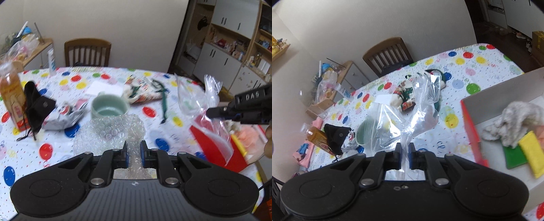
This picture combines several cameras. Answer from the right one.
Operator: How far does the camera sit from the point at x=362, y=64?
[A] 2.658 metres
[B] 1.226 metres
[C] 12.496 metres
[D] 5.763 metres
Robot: [B] 1.226 metres
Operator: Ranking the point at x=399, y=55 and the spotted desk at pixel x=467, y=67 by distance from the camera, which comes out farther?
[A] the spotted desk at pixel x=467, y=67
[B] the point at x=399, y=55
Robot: [B] the point at x=399, y=55
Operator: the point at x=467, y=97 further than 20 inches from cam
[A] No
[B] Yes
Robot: [A] No
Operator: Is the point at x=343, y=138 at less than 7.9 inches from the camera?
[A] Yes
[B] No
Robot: [B] No
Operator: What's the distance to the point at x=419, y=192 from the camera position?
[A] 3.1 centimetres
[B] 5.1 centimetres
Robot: [B] 5.1 centimetres
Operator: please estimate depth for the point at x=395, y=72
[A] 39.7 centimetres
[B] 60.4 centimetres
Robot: [B] 60.4 centimetres
